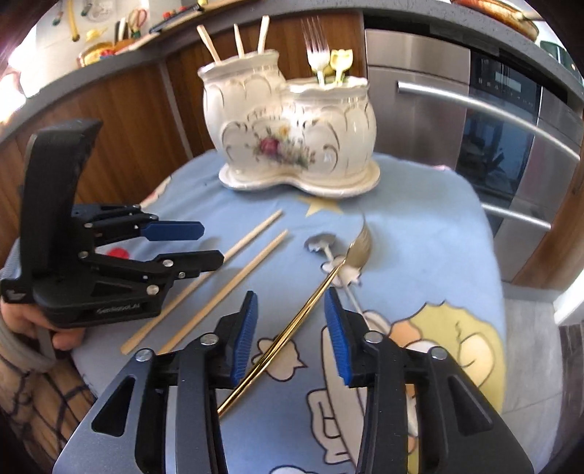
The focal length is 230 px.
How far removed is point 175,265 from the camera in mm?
137

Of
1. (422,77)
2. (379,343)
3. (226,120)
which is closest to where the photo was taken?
(379,343)

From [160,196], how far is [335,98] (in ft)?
0.865

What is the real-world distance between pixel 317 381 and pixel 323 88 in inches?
7.80

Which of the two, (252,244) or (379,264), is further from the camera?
(252,244)

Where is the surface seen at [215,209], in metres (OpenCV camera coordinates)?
(-0.085, -0.035, 0.236)

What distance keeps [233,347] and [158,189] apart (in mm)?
314

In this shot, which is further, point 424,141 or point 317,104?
point 424,141

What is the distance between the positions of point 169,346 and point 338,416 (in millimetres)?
119

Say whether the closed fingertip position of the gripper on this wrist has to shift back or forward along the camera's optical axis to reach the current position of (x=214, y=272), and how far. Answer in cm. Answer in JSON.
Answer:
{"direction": "forward", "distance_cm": 4.5}

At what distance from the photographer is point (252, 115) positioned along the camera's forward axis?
0.173m

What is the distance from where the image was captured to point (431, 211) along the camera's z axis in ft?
0.641

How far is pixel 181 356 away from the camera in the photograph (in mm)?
64

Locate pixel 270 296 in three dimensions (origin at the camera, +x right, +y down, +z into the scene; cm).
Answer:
(-1.5, 3.9, 15.4)

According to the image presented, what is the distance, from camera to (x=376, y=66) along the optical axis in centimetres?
28.8

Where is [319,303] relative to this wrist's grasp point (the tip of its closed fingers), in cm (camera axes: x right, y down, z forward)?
(1.7, 0.5, 1.7)

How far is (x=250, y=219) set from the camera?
217 millimetres

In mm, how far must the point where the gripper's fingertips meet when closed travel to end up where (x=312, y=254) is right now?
56

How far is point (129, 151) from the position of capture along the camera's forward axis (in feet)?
1.229

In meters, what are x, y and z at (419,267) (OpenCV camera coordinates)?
(0.099, 0.020, 0.154)

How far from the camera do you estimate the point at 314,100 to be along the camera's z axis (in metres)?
0.149

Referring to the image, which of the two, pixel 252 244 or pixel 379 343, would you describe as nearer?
pixel 379 343

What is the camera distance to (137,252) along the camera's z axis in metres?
0.202

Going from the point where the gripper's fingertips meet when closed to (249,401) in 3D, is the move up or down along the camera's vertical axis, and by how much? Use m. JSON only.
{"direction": "down", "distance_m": 0.056}

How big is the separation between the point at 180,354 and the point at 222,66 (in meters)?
0.207

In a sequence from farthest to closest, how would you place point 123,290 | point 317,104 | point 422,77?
point 422,77
point 317,104
point 123,290

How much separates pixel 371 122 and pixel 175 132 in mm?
537
